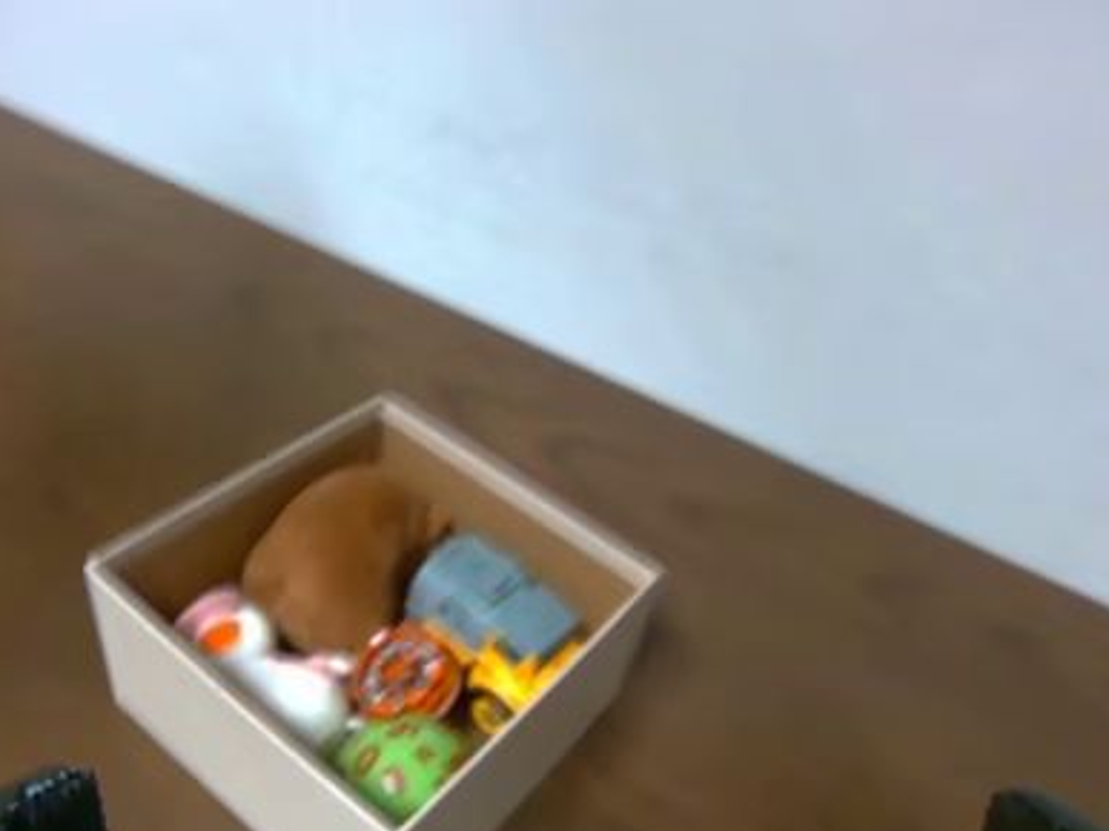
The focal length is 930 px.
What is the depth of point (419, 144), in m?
0.71
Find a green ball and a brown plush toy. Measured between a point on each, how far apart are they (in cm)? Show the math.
Green ball: pixel (405, 755), depth ≈ 39.5 cm
Brown plush toy: pixel (342, 548), depth ≈ 45.9 cm
Offset across the image ≈ 9.4 cm
Depth offset = 45.9 − 39.5 = 6.4 cm
Straight-line distance = √(offset across the image² + depth offset²) = √(9.4² + 6.4²) = 11.4 cm
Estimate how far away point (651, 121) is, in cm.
61.0
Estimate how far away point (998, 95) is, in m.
0.51
